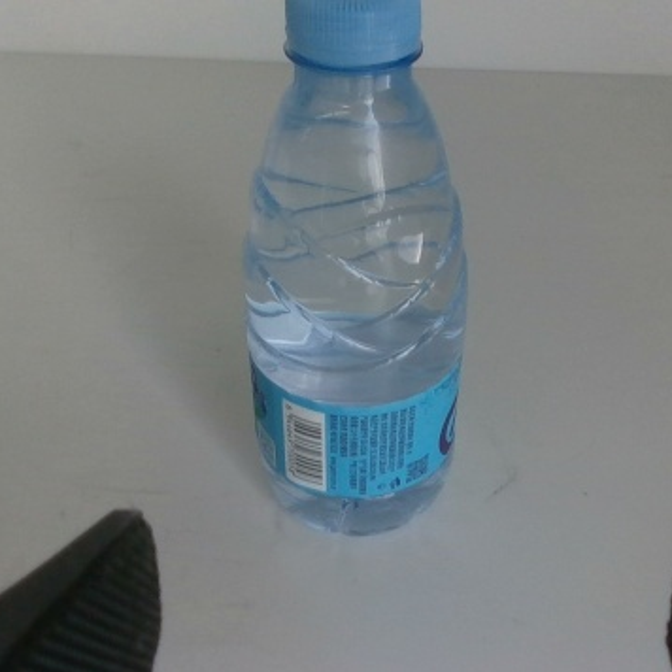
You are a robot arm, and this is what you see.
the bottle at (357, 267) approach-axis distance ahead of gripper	11.0 centimeters
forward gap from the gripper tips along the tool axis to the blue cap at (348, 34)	10.2 centimeters
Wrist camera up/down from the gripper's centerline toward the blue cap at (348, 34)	up
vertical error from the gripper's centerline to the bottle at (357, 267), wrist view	up 1.2 centimeters
